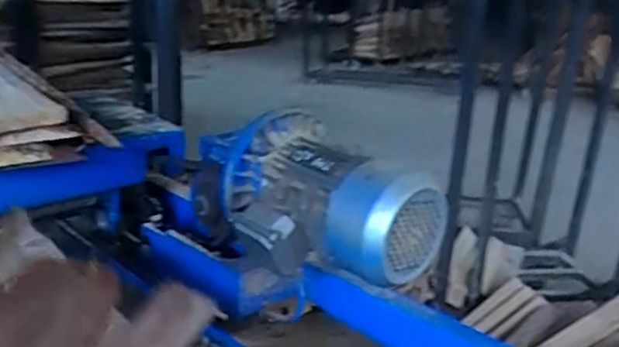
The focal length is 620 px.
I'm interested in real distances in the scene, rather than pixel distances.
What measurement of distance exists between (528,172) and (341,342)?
1.24m

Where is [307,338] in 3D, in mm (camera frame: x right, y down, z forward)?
(-6, 535, 2004)

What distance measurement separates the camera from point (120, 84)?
2.52m

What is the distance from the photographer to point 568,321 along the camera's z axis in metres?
1.77

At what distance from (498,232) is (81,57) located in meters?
1.85

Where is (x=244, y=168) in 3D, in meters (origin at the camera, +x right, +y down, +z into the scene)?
(-0.091, -0.007, 0.864)

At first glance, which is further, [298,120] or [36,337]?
[298,120]

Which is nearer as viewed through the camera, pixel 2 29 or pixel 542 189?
pixel 2 29

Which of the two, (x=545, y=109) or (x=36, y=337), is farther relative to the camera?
(x=545, y=109)

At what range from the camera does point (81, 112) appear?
0.93 meters

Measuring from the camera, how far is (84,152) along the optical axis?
86.1 centimetres

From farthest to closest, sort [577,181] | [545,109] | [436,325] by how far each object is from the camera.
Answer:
1. [545,109]
2. [577,181]
3. [436,325]

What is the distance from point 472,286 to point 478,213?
34.0 cm

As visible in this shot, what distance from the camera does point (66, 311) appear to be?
26.8 cm

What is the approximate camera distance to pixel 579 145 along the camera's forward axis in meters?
2.15

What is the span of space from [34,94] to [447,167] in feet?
3.96

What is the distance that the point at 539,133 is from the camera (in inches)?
102.22

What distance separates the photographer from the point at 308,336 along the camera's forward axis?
6.566 feet

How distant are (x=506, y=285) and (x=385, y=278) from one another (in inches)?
58.28

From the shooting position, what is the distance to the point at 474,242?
7.537ft

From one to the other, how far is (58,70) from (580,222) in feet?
6.06

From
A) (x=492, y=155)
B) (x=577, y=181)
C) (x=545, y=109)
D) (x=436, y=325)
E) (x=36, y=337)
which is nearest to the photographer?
(x=36, y=337)

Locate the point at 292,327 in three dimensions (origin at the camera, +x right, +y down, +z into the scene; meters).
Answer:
(-0.055, 0.512, 2.054)
